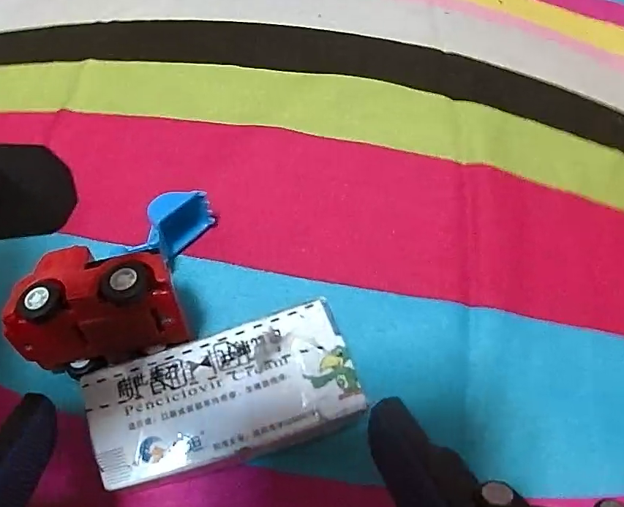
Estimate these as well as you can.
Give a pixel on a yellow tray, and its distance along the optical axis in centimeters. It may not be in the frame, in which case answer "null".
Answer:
null
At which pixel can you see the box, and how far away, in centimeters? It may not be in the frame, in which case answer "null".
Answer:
(224,397), 10 centimetres
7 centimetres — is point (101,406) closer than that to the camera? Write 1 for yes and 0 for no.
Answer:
0
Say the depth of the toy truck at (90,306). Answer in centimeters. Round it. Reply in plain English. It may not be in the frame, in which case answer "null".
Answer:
The range from the camera to the toy truck at (90,306) is 11 centimetres.
